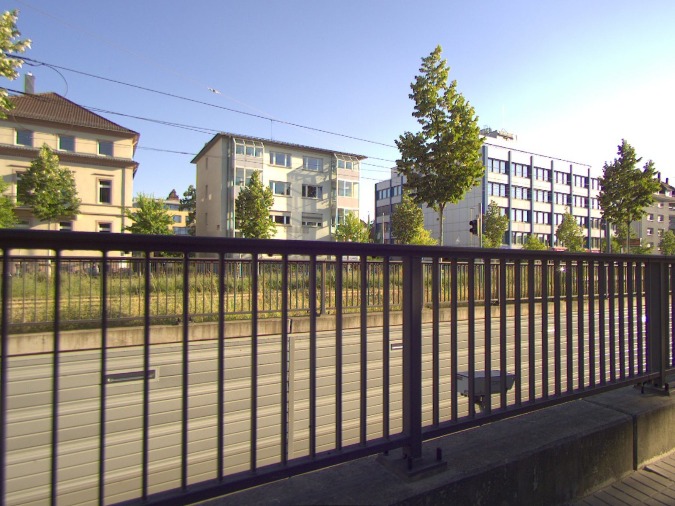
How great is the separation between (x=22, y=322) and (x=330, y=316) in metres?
4.71

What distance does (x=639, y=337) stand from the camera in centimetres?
309

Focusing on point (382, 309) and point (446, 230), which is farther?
point (446, 230)

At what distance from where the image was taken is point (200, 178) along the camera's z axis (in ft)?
158

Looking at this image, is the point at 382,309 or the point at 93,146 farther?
the point at 93,146

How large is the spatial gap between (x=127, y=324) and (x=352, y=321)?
12.8 feet

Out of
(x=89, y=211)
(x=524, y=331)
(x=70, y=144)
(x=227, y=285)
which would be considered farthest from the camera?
(x=70, y=144)

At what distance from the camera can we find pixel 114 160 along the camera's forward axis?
1425 inches

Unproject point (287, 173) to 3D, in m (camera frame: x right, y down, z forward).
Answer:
(-5.41, -8.11, 44.46)

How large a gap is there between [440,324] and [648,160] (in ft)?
41.1

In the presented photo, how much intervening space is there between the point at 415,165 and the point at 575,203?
70657mm

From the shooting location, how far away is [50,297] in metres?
13.2

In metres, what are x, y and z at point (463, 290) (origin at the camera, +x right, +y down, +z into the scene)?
(0.67, 0.19, 2.19)

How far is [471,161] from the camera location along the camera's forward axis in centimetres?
1146

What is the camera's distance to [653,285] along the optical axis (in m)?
3.23

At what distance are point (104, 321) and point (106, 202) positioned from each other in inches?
1353

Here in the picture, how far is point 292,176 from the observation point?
44792 mm

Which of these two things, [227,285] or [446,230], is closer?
[227,285]

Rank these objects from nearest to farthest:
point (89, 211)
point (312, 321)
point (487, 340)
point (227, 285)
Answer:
point (312, 321)
point (487, 340)
point (227, 285)
point (89, 211)

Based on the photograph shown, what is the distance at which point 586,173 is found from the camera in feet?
237

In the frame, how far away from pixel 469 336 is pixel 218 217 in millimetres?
35177

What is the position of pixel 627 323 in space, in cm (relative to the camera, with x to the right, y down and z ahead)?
(210, 49, 302)

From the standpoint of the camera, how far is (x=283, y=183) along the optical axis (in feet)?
146
